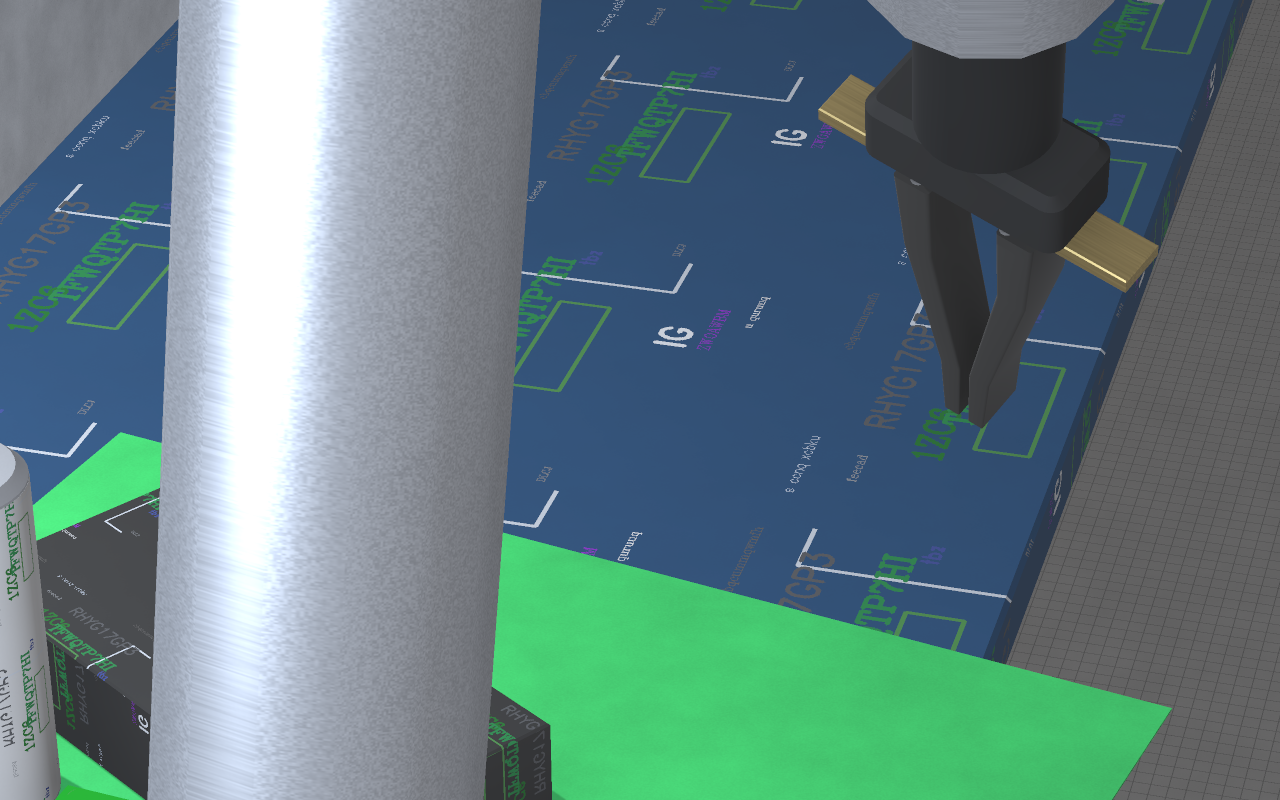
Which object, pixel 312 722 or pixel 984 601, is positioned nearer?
pixel 312 722

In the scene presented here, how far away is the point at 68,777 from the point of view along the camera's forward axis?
1.336 m

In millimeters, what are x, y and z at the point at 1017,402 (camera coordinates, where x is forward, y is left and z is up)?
(1557, -154, -1)

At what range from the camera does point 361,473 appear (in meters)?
0.824

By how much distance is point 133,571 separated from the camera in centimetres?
137.4

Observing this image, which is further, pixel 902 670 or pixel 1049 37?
pixel 902 670

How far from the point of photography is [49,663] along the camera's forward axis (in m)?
1.343

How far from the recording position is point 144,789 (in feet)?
4.332

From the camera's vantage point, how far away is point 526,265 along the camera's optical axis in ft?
5.456

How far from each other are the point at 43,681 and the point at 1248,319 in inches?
92.73

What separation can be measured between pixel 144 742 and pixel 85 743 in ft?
0.143

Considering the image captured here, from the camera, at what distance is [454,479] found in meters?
0.837

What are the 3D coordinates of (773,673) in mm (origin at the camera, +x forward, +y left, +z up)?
(1388, -49, -99)

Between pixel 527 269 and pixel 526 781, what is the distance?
411 millimetres

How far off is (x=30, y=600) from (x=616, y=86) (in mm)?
618

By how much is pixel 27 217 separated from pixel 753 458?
1.257 ft

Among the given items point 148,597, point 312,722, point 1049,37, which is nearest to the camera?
point 312,722

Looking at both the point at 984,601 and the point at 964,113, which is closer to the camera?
the point at 964,113

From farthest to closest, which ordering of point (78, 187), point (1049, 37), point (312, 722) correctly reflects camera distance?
point (78, 187), point (1049, 37), point (312, 722)

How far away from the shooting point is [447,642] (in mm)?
851

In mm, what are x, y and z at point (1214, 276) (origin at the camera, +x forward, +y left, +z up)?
(3587, -540, 116)

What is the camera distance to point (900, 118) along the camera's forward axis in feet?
3.880

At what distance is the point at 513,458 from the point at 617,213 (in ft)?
0.706
